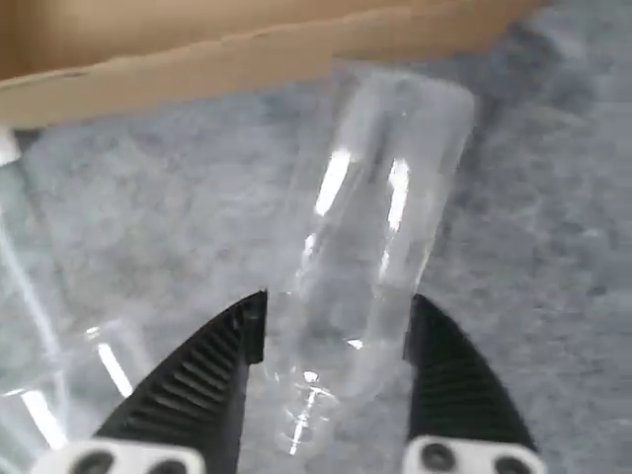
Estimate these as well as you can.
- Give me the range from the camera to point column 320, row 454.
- around 164 millimetres
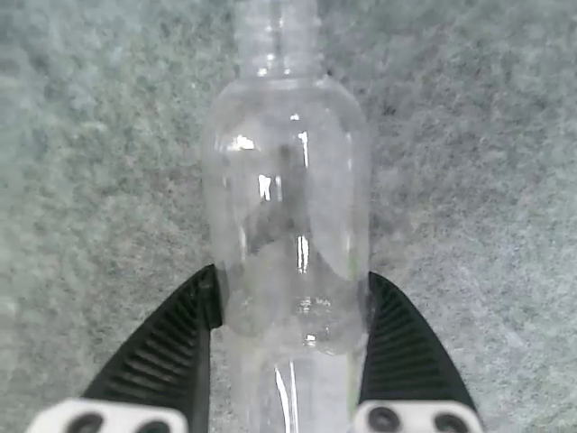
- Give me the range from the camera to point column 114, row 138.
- around 120 millimetres
